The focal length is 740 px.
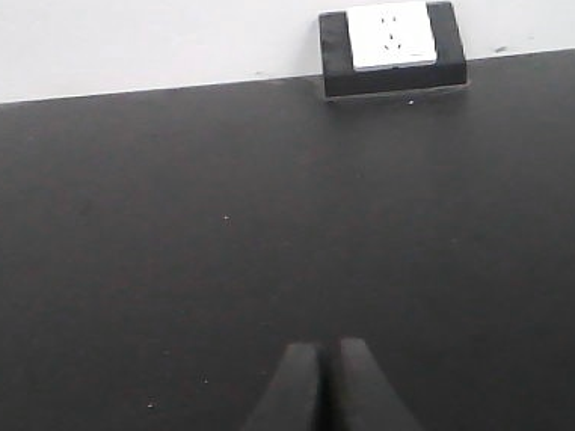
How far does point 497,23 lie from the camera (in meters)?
0.824

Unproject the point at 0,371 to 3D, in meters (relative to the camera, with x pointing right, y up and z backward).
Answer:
(-0.148, -0.081, -0.397)

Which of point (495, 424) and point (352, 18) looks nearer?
point (495, 424)

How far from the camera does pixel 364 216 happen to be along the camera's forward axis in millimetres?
516

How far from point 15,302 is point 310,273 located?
0.177 m

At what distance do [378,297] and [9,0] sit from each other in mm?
581

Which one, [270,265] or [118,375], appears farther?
[270,265]

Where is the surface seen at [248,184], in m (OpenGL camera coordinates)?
(-0.031, 0.024, -0.584)

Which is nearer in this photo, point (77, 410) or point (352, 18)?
point (77, 410)

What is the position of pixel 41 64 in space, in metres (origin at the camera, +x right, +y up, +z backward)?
(-0.272, 0.168, -0.839)

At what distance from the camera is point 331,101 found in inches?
29.50

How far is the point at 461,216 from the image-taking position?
501mm

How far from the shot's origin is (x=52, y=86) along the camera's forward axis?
33.47 inches

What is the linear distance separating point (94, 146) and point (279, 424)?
63.2 centimetres

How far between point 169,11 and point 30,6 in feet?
0.476

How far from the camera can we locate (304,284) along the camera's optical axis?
0.446 meters

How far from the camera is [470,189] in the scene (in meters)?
0.538

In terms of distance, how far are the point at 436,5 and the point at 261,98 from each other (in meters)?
0.218

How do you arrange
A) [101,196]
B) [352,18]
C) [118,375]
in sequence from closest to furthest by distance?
[118,375], [101,196], [352,18]

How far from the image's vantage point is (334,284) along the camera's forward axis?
443 millimetres

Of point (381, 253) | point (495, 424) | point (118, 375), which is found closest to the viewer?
point (495, 424)

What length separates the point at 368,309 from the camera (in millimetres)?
414

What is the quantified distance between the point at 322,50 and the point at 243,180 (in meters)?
0.247
